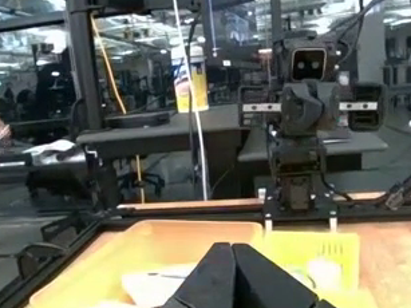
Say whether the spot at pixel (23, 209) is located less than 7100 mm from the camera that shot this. Yes.
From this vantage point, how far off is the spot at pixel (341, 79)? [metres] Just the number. 0.594
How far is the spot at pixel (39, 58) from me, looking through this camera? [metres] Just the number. 3.625
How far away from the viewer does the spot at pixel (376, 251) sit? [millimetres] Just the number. 607
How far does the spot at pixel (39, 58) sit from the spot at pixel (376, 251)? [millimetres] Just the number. 3552
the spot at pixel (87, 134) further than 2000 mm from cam No.
